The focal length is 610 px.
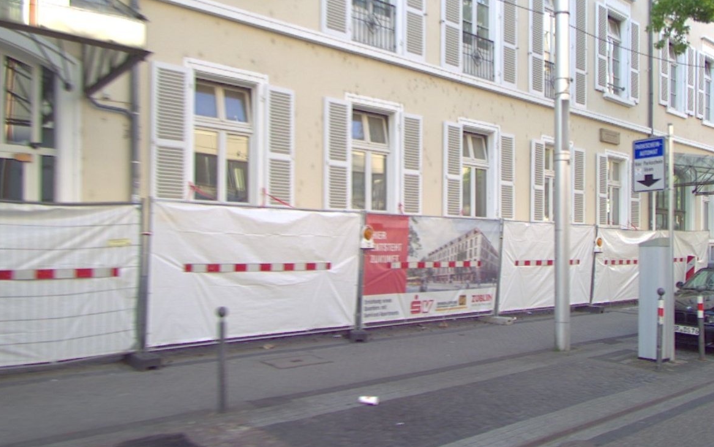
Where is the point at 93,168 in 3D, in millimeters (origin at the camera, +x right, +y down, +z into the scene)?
(-3425, -688, 8117)

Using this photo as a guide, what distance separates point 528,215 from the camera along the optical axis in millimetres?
13968

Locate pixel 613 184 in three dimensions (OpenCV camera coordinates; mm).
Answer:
(7137, -1047, 16688)

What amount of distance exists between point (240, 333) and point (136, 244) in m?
1.89

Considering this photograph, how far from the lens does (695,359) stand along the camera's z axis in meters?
8.31

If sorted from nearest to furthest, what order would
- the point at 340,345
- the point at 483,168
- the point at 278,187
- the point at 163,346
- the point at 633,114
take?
the point at 163,346, the point at 340,345, the point at 278,187, the point at 483,168, the point at 633,114

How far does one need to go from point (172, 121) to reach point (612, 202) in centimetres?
1255

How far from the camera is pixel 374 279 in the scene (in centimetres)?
999

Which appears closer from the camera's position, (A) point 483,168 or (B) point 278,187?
(B) point 278,187

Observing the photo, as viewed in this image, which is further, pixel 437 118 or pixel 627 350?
pixel 437 118

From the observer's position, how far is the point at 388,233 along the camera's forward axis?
399 inches

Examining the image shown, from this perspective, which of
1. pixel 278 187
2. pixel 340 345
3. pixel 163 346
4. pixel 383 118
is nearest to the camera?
pixel 163 346

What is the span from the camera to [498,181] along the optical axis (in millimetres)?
13335

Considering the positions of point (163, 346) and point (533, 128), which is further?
point (533, 128)

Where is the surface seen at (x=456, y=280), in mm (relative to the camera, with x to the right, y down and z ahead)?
(1862, 1020, 11226)

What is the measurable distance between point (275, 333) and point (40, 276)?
127 inches

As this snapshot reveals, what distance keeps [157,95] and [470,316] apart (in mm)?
7133

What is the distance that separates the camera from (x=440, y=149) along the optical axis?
12206mm

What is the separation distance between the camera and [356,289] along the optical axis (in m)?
10.7

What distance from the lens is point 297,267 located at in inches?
354

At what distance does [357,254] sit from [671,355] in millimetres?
5086

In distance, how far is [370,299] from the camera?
998 cm

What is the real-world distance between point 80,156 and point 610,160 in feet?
43.3
